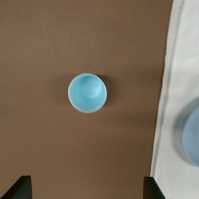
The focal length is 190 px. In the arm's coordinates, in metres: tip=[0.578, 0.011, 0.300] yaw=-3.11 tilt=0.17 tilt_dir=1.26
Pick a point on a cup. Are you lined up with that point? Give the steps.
Cup: pixel (87, 93)
Where the gripper would land: (102, 109)
Offset right in the picture ~ -0.032 m
Offset up in the picture ~ 0.045 m
Picture right, in the arm's axes = (cos(yaw), sin(yaw)) = (cos(-3.11), sin(-3.11)) = (-1.000, -0.032)
Picture up, in the arm's axes = (-sin(yaw), cos(yaw)) = (0.032, -1.000)
Move = offset right * picture right + offset up * picture up = -0.032 * (-1.000, -0.032) + 0.045 * (0.032, -1.000) = (0.033, -0.044) m
Goal = tip + move = (0.578, 0.011) + (0.033, -0.044) = (0.611, -0.033) m
Distance to move = sqrt(0.033**2 + (-0.044)**2) = 0.055 m
Lined up (within 0.02 m)? 0.055 >= 0.02, so no
